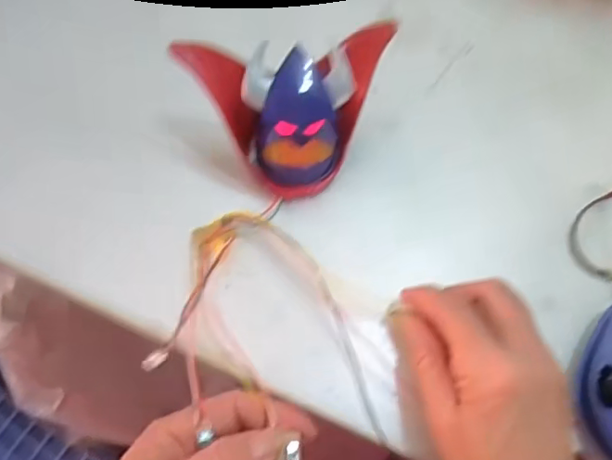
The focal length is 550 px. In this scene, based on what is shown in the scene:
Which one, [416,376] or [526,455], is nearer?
[526,455]

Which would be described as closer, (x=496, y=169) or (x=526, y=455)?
(x=526, y=455)

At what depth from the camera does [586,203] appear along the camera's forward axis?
35.7cm

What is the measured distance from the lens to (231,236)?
32.6cm

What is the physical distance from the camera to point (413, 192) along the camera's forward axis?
36.2 cm

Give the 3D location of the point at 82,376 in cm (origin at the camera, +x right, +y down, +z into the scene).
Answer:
(-22.8, 15.0, 56.4)

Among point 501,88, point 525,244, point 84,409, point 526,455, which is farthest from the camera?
point 84,409

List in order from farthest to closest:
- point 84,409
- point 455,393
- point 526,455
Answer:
point 84,409 > point 455,393 > point 526,455

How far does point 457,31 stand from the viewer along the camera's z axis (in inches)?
16.30

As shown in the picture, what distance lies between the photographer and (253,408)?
27.7 cm

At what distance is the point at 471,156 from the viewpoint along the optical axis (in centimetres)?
37.4

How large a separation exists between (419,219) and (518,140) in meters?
0.10

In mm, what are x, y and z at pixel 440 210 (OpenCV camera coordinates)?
(87, -12, 356)

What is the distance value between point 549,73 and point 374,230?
18.4cm

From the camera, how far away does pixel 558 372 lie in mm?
269

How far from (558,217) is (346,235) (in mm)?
138

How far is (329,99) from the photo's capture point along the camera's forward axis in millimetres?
319

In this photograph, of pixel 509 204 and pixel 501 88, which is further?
pixel 501 88

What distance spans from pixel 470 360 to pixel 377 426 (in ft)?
0.24

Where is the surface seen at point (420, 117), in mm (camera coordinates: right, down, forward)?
(80, -79, 385)

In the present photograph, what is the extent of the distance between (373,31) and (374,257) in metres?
0.14

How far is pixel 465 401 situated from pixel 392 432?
5.8cm

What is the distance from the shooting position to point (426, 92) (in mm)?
393
